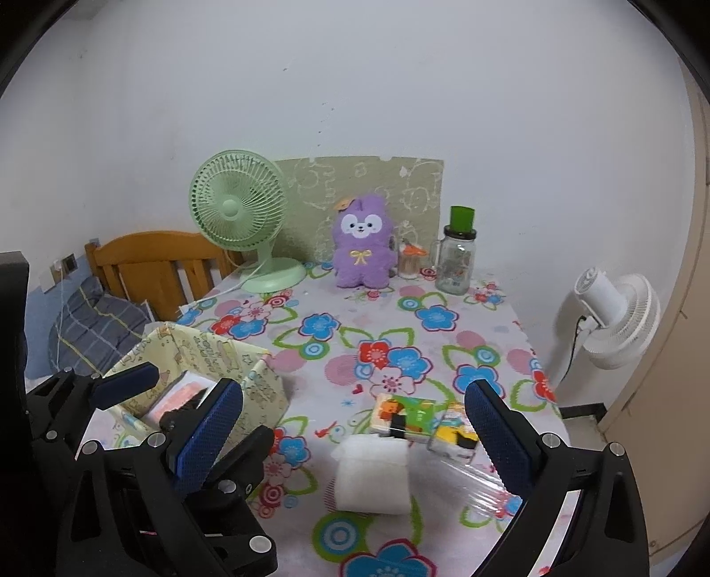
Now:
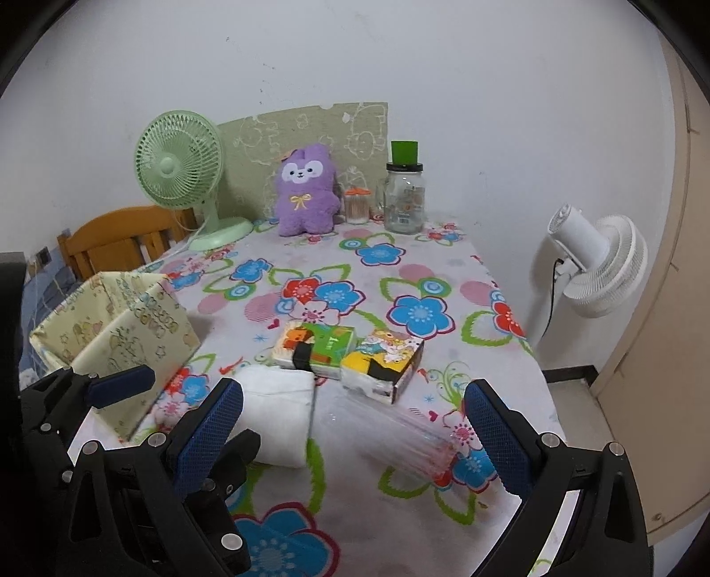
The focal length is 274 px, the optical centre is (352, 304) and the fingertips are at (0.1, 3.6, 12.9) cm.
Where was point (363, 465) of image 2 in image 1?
[449, 508]
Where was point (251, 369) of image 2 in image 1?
[357, 439]
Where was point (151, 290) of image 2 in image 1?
[257, 367]
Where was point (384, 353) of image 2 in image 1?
[463, 425]
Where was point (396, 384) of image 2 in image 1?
[475, 450]
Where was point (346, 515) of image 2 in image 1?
[439, 543]
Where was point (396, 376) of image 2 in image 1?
[474, 443]
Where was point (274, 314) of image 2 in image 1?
[355, 379]
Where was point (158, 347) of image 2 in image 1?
[261, 416]
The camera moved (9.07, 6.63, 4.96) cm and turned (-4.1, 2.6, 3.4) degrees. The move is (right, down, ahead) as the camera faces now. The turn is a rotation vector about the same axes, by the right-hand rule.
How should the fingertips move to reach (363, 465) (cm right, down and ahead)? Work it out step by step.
In image 1: (449, 508)
Lens distortion: too large to triangulate
Depth by eye ≈ 17.8 cm
Right of the camera ≈ 0.8 cm
Down from the camera ≈ 12.0 cm
Offset = (right, down, depth) - fingertips = (0.8, 12.0, 17.8) - (0.1, 3.6, 12.9) = (0.7, 8.4, 4.9) cm
If I closed now, would that point be between the fingertips? no
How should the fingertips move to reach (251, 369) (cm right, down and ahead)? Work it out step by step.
In image 1: (357, 439)
Lens distortion: too large to triangulate
Depth by eye ≈ 22.7 cm
Right of the camera ≈ -9.0 cm
Down from the camera ≈ 5.8 cm
Offset = (right, down, depth) - fingertips = (-9.0, 5.8, 22.7) - (0.1, 3.6, 12.9) = (-9.1, 2.2, 9.8) cm
If I closed now, would that point be between the fingertips? no
